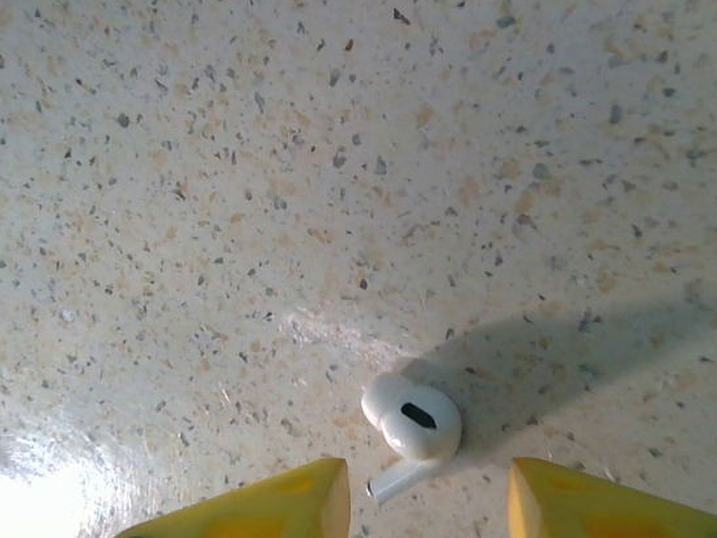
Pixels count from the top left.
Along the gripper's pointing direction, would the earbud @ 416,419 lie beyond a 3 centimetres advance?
no

